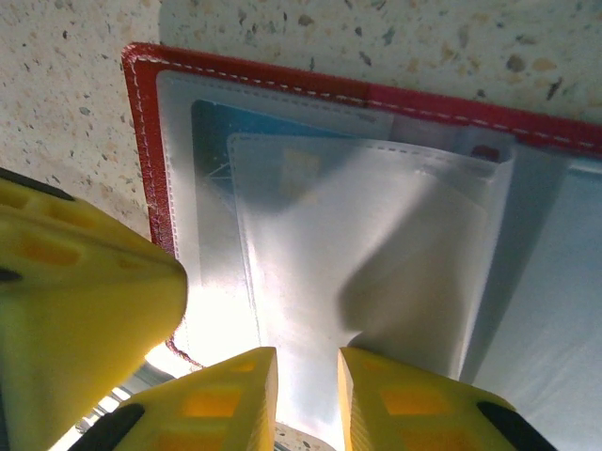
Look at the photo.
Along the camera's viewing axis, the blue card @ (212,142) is 8.4 cm out.
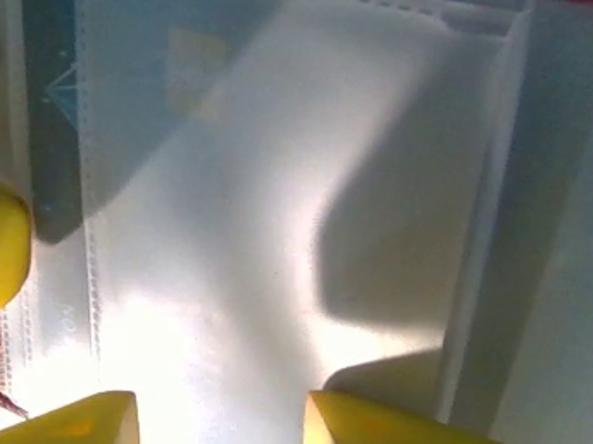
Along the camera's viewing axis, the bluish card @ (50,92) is 10.0 cm out.
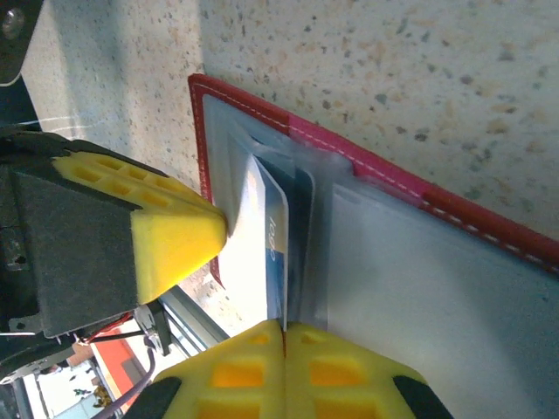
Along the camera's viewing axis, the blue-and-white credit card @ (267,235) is 11.2 cm out.
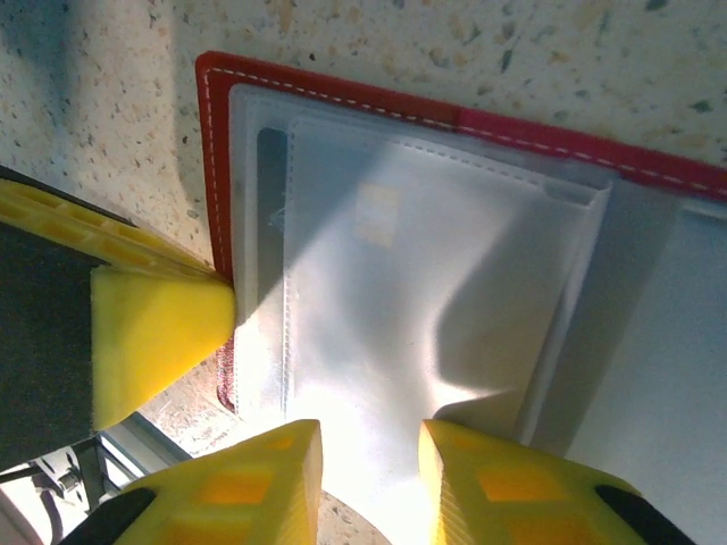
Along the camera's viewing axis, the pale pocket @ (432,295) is 8.6 cm out.
